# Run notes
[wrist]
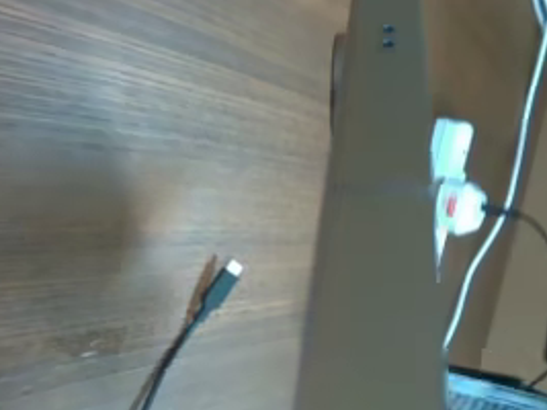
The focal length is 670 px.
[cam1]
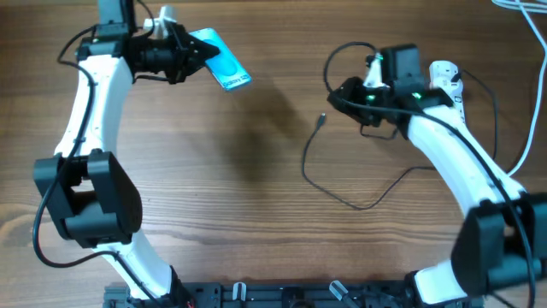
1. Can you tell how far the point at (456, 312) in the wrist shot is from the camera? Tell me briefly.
That's 81.0 cm.
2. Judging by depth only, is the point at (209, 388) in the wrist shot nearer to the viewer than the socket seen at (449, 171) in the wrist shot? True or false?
True.
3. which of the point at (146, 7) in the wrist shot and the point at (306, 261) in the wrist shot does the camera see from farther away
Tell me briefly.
That's the point at (306, 261) in the wrist shot.
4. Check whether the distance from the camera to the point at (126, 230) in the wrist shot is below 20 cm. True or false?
False.
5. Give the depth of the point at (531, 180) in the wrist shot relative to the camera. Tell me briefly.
About 95.0 cm.
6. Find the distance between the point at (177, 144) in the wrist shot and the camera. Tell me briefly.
35.4 cm from the camera.
